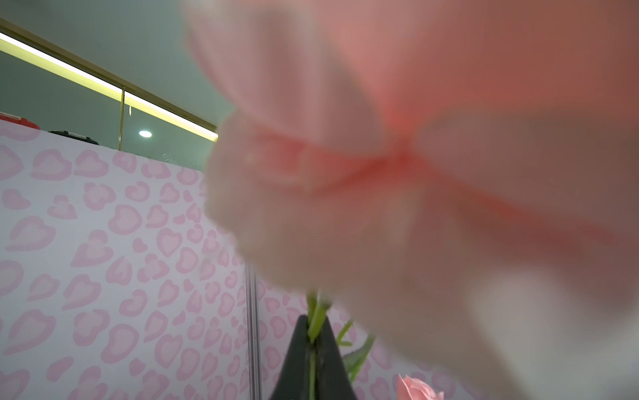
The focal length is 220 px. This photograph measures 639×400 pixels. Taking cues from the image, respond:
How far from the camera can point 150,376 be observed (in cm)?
54.4

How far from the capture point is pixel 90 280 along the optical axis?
0.479 meters

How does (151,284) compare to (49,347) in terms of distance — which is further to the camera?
(151,284)

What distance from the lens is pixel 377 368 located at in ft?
2.165

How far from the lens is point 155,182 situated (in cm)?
62.5

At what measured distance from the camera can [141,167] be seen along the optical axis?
59.8 cm

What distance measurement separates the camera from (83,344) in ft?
1.488

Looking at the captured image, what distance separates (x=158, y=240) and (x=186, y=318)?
227 mm

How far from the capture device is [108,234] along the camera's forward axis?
52.0 centimetres

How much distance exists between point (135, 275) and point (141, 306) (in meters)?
0.075

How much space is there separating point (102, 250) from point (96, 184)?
0.143 metres

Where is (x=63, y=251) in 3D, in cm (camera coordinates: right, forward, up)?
(-50.3, 45.1, -9.9)

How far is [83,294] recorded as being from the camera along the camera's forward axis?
18.39 inches

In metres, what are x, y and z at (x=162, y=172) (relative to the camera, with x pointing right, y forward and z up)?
(-0.432, 0.647, 0.071)

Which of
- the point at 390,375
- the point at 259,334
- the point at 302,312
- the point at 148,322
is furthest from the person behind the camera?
the point at 259,334

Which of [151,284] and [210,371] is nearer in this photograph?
[151,284]

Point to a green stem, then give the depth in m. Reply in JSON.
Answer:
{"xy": [316, 311], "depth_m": 0.087}

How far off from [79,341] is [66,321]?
4.7 centimetres
